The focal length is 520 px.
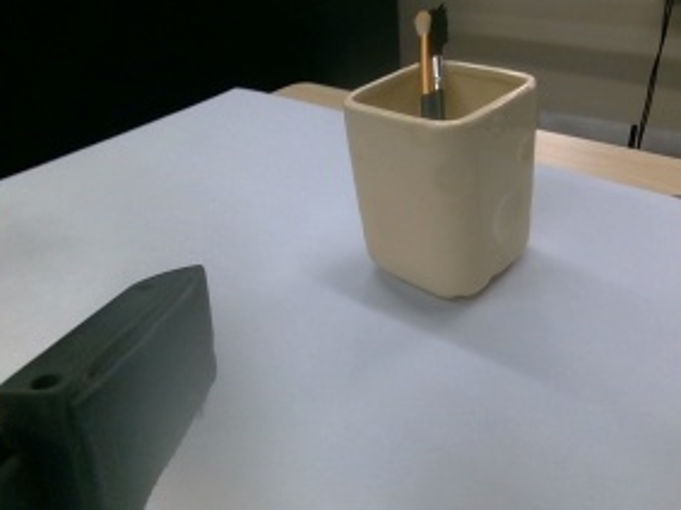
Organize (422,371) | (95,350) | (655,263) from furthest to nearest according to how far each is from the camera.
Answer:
(655,263), (422,371), (95,350)

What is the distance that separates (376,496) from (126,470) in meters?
0.162

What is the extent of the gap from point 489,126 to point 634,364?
134 mm

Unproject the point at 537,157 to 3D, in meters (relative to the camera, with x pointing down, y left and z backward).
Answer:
(-0.090, -0.181, -0.460)

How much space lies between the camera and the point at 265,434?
24.7 centimetres

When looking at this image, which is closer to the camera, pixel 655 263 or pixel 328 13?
pixel 655 263

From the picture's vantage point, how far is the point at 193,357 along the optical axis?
87 millimetres

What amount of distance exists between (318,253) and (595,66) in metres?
1.310

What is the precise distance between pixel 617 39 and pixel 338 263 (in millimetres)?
1293

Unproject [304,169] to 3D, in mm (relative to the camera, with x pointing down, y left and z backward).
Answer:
(-75, 30, -464)

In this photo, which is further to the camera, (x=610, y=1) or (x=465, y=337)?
(x=610, y=1)

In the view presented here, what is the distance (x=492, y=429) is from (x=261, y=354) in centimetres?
12.9

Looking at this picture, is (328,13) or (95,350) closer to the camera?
(95,350)

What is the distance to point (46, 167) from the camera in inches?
22.00

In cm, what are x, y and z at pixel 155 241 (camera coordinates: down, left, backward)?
(-1.0, 13.5, -40.5)

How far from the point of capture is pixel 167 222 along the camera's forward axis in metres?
0.424

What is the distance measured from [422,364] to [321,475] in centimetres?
7.3

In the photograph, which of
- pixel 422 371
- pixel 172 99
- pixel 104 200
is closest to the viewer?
pixel 422 371

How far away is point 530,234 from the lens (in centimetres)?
33.4

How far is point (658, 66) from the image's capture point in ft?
4.038

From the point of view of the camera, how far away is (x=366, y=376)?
263 mm

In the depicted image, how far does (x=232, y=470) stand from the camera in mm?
235

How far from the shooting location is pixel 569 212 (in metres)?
0.346
